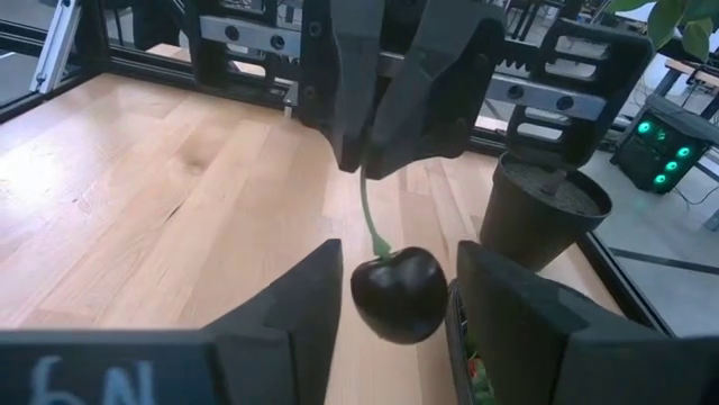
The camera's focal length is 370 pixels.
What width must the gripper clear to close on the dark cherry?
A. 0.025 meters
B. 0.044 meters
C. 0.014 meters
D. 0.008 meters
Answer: A.
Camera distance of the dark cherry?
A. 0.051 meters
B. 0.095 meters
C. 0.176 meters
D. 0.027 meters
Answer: B.
